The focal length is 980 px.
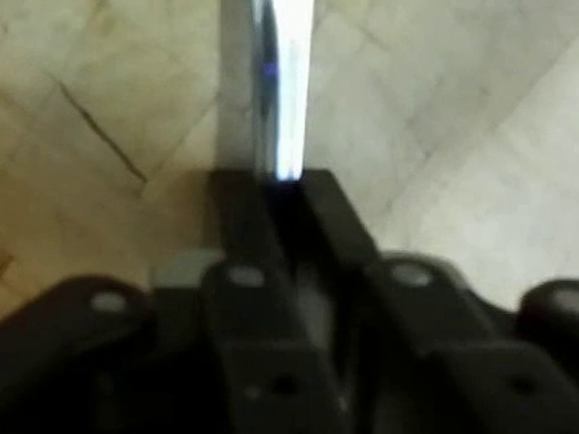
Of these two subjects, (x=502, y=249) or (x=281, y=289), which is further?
(x=502, y=249)

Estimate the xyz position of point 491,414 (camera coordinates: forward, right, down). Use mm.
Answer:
(101, 18, 18)

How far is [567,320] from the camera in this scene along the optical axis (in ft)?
0.417

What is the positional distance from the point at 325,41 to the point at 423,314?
6.1 cm

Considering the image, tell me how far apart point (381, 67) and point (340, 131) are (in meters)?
0.013

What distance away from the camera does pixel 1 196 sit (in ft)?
0.555

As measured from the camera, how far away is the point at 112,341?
114 mm

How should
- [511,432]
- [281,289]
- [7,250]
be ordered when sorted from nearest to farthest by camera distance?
[511,432] < [281,289] < [7,250]

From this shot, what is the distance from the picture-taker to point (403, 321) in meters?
0.124

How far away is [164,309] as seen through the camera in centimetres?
13.0

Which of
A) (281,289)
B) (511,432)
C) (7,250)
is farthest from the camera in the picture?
(7,250)

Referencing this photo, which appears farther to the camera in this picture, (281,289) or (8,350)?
(281,289)

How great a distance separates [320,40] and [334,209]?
32 mm

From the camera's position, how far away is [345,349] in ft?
0.468

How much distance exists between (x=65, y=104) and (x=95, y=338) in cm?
6.6

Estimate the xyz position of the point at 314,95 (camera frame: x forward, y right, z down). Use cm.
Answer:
(17.2, 0.4, -2.1)

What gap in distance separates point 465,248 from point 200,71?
0.056 metres

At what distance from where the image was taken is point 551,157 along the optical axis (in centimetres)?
18.0

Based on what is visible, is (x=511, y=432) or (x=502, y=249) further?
(x=502, y=249)

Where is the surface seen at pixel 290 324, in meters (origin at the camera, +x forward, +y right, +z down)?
(0.120, 0.000, 0.013)

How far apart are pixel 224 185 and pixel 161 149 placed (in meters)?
0.017

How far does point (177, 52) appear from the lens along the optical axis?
0.167 m

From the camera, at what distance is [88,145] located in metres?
0.169
